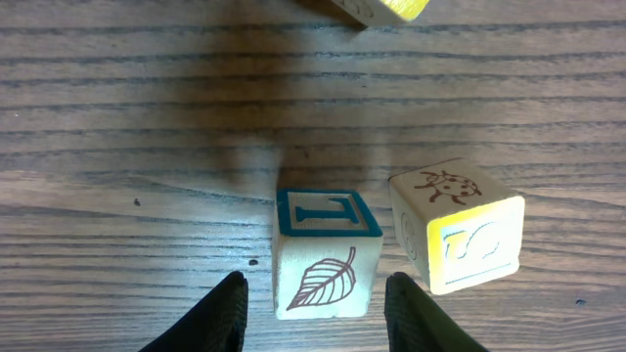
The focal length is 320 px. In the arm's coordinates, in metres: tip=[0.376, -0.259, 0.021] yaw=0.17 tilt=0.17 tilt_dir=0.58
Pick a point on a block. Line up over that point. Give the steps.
Block: pixel (327, 240)
Where the gripper would land: (311, 289)
Offset right in the picture: about 0.003 m
Offset up in the picture: about 0.020 m
Picture right, in the arm's axes = (cos(yaw), sin(yaw)) = (cos(0.17), sin(0.17)) = (0.986, 0.169)
Picture up, in the arm's axes = (-sin(yaw), cos(yaw)) = (-0.169, 0.986)
Move = offset right * picture right + offset up * picture up = 0.003 * (0.986, 0.169) + 0.020 * (-0.169, 0.986) = (0.000, 0.020) m
New position = tip + move = (0.376, -0.259) + (0.000, 0.020) = (0.376, -0.239) m
Length of the move = sqrt(0.000^2 + 0.020^2) = 0.02000 m
Lined up before the move (within 0.02 m)? 0.02000 >= 0.02, so no
